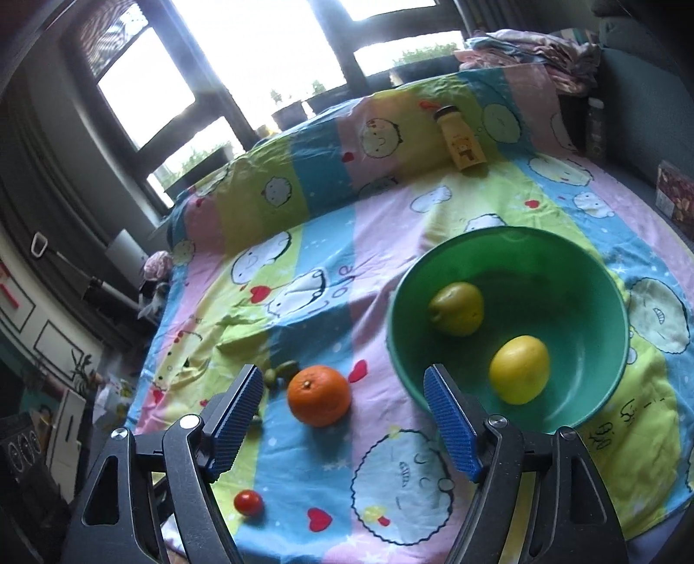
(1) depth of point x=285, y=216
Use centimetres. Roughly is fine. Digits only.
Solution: 62
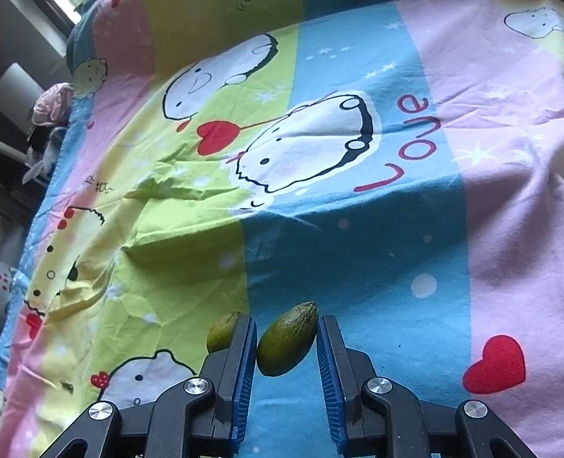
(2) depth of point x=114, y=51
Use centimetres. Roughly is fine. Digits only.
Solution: 44
